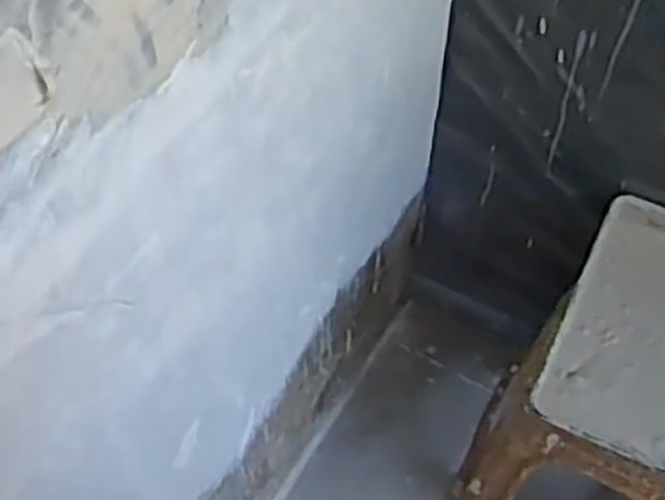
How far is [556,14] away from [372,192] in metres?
0.337

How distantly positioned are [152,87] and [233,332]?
0.428m

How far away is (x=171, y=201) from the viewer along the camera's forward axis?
695mm

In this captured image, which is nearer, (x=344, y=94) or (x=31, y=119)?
(x=31, y=119)

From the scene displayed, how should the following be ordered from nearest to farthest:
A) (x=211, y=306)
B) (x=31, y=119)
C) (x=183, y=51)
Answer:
(x=31, y=119) < (x=183, y=51) < (x=211, y=306)

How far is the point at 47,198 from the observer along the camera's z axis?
551mm

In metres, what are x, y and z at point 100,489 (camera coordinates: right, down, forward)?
(-0.220, 0.225, 0.831)

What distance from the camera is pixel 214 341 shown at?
0.926 meters

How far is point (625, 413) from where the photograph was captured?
108.3 centimetres

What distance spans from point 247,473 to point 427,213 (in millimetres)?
506

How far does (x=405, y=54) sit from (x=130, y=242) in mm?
496

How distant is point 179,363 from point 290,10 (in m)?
0.365

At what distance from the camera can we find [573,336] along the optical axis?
1134mm

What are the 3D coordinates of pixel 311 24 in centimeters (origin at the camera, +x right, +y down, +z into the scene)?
(-1.9, -20.2, 77.0)

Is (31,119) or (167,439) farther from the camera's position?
(167,439)

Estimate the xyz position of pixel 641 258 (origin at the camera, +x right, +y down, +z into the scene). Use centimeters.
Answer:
(40.5, 0.9, 116.7)

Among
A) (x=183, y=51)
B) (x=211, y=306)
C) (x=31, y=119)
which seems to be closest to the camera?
(x=31, y=119)

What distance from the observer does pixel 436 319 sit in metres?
1.644

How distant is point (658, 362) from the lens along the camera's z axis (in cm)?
112.2

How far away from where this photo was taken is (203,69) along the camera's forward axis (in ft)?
2.114

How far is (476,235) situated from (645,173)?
339 millimetres

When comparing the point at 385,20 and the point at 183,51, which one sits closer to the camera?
the point at 183,51

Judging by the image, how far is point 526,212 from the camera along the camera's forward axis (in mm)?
1343
